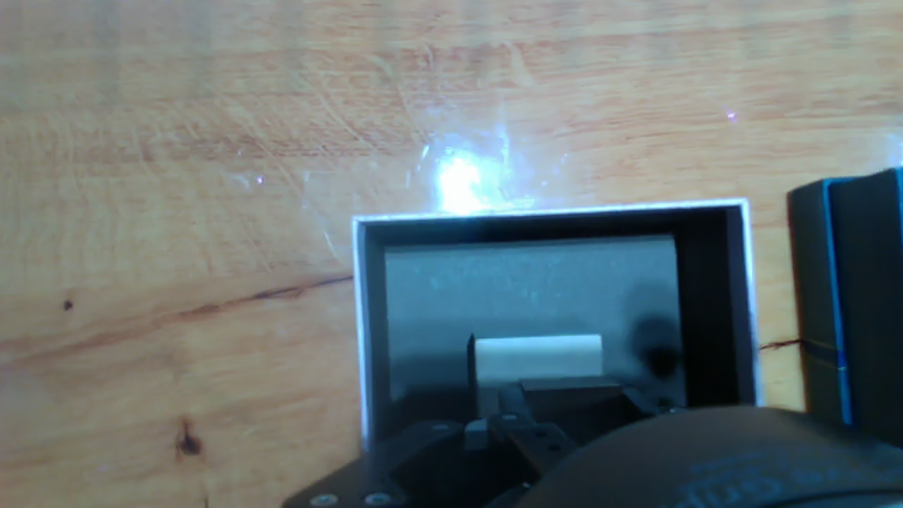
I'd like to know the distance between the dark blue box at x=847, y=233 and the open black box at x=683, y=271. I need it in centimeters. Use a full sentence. The Euclidean distance from the dark blue box at x=847, y=233 to the open black box at x=683, y=271 measures 6.8 cm.
